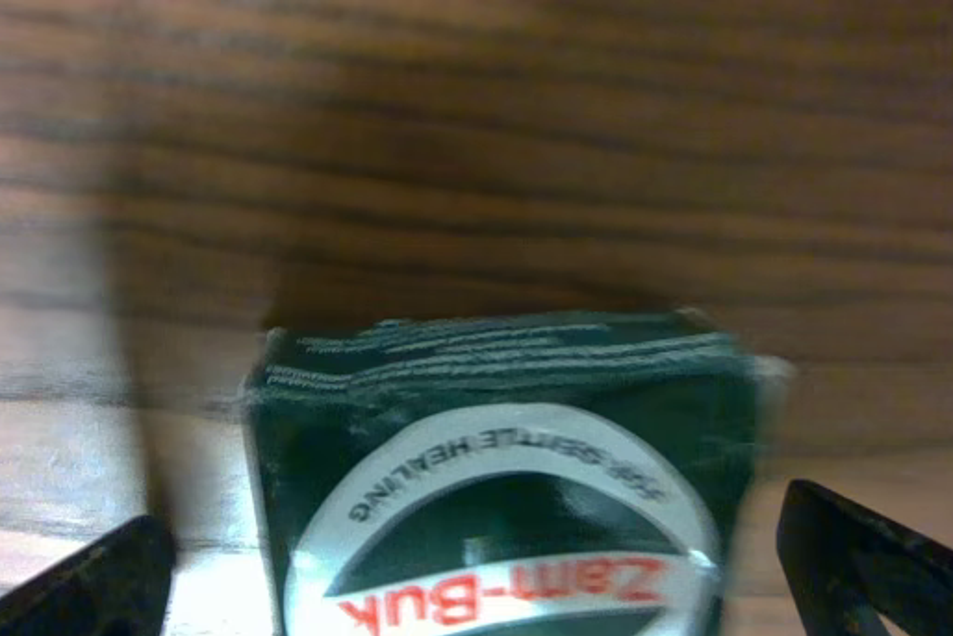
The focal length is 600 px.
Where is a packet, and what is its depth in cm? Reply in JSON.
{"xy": [505, 457], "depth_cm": 7.4}
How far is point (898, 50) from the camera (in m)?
0.085
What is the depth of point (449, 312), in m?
0.091
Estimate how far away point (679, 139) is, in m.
0.086
